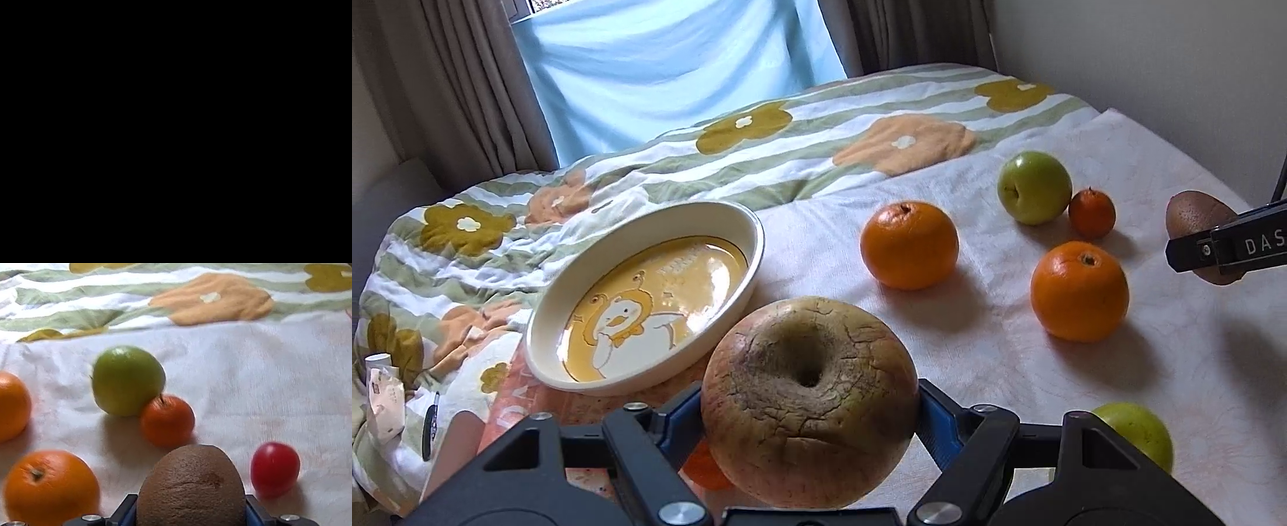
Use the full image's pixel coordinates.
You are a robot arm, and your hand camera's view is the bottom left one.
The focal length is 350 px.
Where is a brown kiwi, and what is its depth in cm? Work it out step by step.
Pixel: (190, 510)
Edges: (136, 514), (245, 514)
Size in the image = 245 − 136 = 109 px
True size ≈ 3.9 cm
Depth = focal length × true size ÷ size in the image = 350 × 3.9 ÷ 109 = 12.5 cm
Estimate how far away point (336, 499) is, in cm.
19.7
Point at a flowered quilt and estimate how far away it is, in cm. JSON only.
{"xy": [136, 273], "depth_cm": 92.4}
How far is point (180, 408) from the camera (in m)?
0.230
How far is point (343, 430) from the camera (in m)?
0.234
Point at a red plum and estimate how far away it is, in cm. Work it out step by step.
Pixel: (275, 468)
Edges: (275, 441), (275, 499)
Size in the image = 499 − 441 = 58 px
True size ≈ 3.4 cm
Depth = focal length × true size ÷ size in the image = 350 × 3.4 ÷ 58 = 20.5 cm
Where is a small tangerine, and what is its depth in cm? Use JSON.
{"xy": [167, 420], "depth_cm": 22.7}
